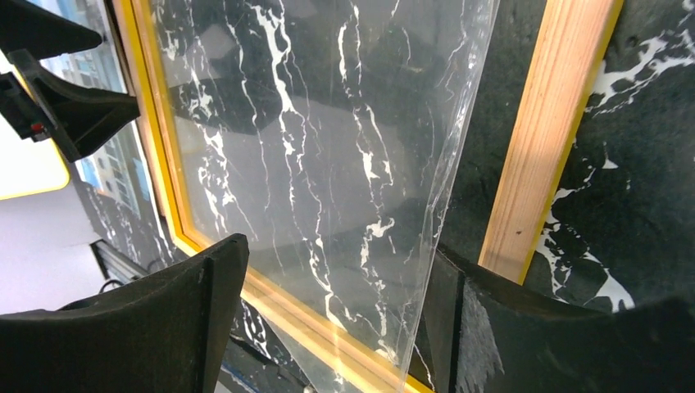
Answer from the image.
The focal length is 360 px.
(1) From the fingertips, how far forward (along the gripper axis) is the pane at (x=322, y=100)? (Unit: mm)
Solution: 91 millimetres
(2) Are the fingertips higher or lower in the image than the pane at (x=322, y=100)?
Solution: lower
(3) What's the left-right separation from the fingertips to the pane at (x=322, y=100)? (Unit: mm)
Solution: 5 millimetres left
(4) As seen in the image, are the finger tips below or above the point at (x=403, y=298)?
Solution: above
